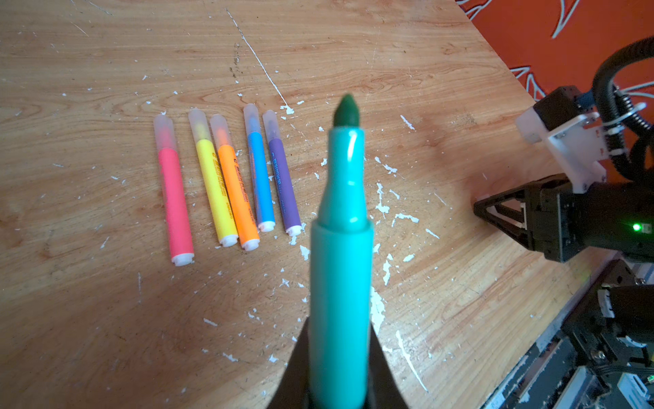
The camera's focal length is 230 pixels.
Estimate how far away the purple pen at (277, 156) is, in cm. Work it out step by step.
Physical span ≈ 13.5 cm
Opposite edges: (267, 111), (295, 235)
Span in pixels = sqrt((295 - 267)^2 + (235 - 111)^2) = 127 px
Depth = focal length * physical span / span in pixels = 230 * 13.5 / 127 = 24.4 cm
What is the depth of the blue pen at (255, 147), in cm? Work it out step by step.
Physical span ≈ 13.5 cm
Opposite edges: (250, 103), (267, 231)
Span in pixels = sqrt((267 - 250)^2 + (231 - 103)^2) = 129 px
Depth = focal length * physical span / span in pixels = 230 * 13.5 / 129 = 24.1 cm
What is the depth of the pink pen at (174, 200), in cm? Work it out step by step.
Physical span ≈ 13.5 cm
Opposite edges: (163, 115), (183, 265)
Span in pixels = sqrt((183 - 163)^2 + (265 - 115)^2) = 151 px
Depth = focal length * physical span / span in pixels = 230 * 13.5 / 151 = 20.6 cm
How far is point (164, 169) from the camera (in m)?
0.20
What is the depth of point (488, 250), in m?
0.29
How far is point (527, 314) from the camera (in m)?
0.27
